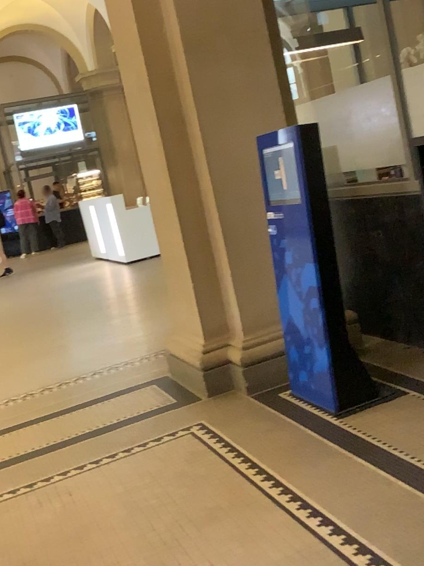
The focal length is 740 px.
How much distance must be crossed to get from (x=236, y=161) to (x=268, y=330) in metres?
0.98

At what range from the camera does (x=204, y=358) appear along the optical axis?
446cm

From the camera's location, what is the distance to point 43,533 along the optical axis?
3055mm

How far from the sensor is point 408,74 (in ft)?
13.1

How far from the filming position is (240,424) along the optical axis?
3.76m

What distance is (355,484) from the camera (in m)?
2.88

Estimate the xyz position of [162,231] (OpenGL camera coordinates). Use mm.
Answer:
(-299, 311, -4507)

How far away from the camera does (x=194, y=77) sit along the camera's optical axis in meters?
4.12

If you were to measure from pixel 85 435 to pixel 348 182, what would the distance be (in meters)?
2.20

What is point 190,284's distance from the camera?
4.44m

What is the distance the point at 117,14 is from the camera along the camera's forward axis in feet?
14.0

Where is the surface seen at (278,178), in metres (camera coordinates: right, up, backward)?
(0.33, 0.51, -3.62)

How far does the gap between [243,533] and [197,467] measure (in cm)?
69

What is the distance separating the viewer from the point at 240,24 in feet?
13.7

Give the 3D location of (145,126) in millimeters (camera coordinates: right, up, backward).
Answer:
(-400, 934, -4386)
